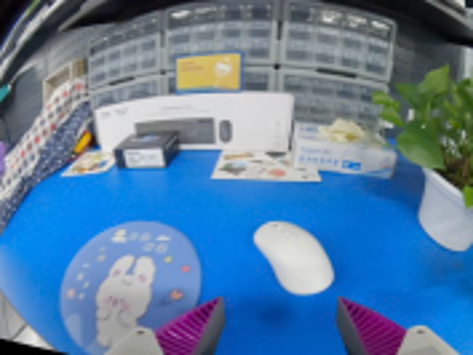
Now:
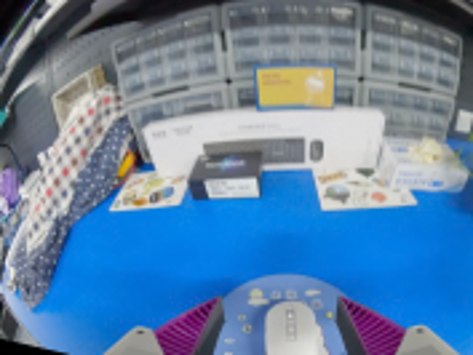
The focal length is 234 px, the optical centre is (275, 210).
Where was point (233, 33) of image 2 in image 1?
[170, 32]
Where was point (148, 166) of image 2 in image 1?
[99, 146]
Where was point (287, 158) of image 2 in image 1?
[200, 139]
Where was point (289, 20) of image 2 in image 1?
[215, 17]
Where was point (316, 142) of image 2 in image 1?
[225, 123]
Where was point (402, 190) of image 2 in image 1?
[307, 170]
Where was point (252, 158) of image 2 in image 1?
[167, 135]
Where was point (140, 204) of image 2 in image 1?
[81, 170]
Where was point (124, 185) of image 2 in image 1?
[77, 159]
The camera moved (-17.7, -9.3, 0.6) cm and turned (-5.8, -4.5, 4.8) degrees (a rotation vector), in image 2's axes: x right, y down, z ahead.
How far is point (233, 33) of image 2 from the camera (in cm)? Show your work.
Same point in image 1: (170, 32)
Lens distortion: too large to triangulate
Depth by eye ≈ 36.3 cm
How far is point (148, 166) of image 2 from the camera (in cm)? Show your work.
Same point in image 1: (99, 146)
Lens distortion: too large to triangulate
Depth by eye ≈ 59.1 cm
